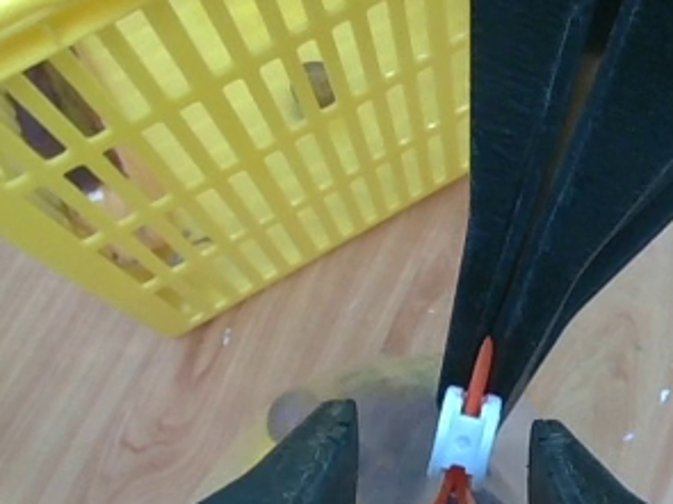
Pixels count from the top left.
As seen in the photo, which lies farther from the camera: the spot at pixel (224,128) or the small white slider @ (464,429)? the spot at pixel (224,128)
